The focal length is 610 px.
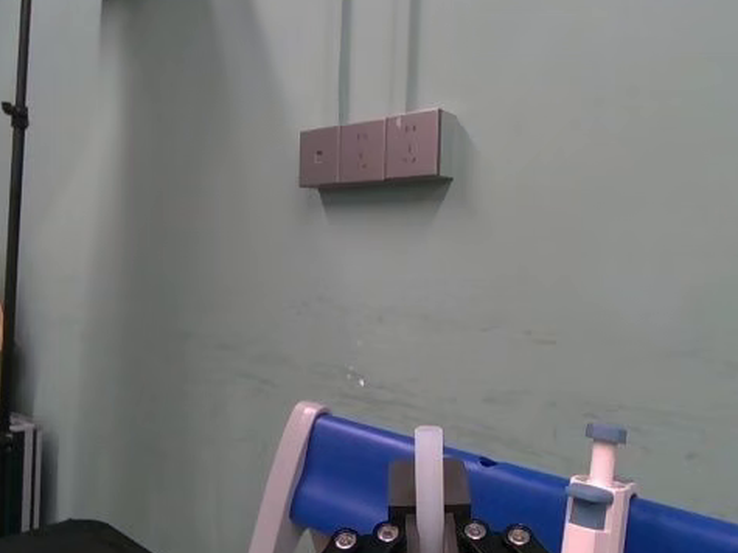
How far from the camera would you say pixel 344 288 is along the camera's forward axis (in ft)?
3.049

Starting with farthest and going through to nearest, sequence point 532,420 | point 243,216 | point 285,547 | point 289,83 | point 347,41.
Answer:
1. point 243,216
2. point 289,83
3. point 347,41
4. point 532,420
5. point 285,547

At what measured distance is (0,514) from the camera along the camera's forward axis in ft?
3.765

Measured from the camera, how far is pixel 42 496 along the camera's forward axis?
1.674m

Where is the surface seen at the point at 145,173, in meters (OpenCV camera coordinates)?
(-0.484, -0.225, 1.332)

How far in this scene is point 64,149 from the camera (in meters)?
1.613

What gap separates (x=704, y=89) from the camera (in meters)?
0.598

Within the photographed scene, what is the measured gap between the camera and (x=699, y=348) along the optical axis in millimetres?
600

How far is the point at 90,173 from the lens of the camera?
4.961 feet

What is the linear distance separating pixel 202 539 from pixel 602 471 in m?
1.073

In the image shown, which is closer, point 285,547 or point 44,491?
point 285,547

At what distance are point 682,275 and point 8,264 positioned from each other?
1069 millimetres

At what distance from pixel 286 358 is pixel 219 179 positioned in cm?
37.1

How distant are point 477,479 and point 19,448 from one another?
5.101ft

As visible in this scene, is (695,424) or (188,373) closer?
(695,424)

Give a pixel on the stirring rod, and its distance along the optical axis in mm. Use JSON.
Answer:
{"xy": [429, 497], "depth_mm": 152}

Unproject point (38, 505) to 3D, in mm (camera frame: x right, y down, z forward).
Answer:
(-851, 590, 1605)

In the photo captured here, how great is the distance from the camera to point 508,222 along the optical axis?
74.3 cm
